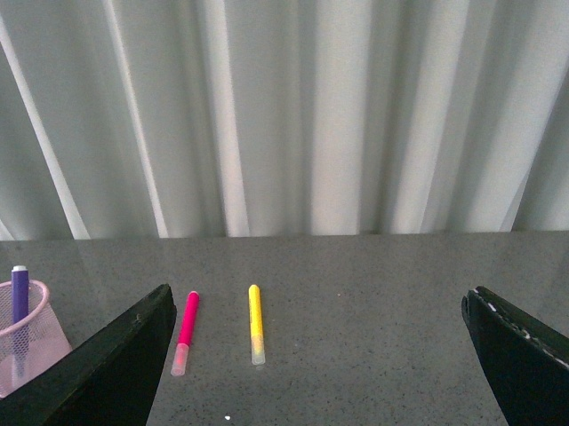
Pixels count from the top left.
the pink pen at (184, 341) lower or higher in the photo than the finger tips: Lower
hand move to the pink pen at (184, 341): Left 13 centimetres / down 28 centimetres / forward 22 centimetres
